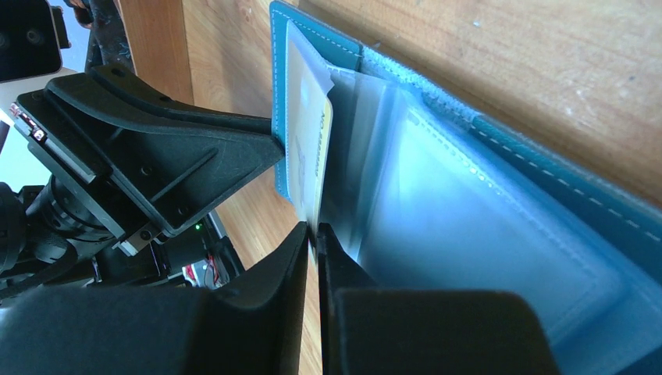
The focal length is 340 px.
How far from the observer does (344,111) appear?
114mm

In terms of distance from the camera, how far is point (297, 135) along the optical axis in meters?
0.143

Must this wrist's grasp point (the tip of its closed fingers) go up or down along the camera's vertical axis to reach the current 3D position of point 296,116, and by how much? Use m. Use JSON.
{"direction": "up", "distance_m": 0.048}

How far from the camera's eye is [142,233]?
0.187m

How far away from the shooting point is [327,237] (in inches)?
4.75

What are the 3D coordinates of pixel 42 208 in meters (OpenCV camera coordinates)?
(-0.184, 0.014, 0.214)

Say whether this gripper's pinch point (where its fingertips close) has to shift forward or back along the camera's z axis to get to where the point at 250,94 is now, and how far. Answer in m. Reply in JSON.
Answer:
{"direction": "forward", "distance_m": 0.063}

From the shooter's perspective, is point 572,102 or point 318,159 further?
point 318,159

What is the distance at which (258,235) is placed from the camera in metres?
0.289

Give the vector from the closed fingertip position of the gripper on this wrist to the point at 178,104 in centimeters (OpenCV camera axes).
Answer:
(-8.0, -6.7, 4.4)

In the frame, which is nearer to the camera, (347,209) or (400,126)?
(400,126)

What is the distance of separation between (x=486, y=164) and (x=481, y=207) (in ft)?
0.037

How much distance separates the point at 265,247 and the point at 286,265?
19.2 centimetres

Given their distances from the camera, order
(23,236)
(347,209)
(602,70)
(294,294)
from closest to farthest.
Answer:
(602,70)
(294,294)
(347,209)
(23,236)

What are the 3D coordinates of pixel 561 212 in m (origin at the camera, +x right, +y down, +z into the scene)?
(0.050, 0.006, 0.071)

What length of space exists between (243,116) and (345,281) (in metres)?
0.127

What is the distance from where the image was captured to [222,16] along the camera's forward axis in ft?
0.713

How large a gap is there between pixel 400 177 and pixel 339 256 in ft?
0.102

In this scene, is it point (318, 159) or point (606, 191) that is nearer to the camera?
point (606, 191)

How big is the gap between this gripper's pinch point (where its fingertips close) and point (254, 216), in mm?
147

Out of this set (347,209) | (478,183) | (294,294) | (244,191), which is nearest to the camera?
(478,183)

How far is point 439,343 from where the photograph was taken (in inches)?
1.20

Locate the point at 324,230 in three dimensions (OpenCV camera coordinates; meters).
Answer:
(-0.001, 0.017, 0.128)

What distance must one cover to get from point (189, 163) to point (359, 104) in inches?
4.48

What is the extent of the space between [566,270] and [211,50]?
26.3 centimetres

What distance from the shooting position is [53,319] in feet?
0.104

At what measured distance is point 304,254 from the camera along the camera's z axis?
12.5cm
